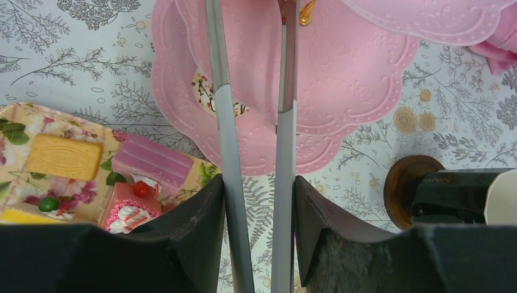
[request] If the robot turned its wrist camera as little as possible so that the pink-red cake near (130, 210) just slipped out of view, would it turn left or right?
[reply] right
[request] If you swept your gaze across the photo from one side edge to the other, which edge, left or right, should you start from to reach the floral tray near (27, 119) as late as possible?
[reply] right
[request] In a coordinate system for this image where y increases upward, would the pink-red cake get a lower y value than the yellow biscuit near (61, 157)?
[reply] yes
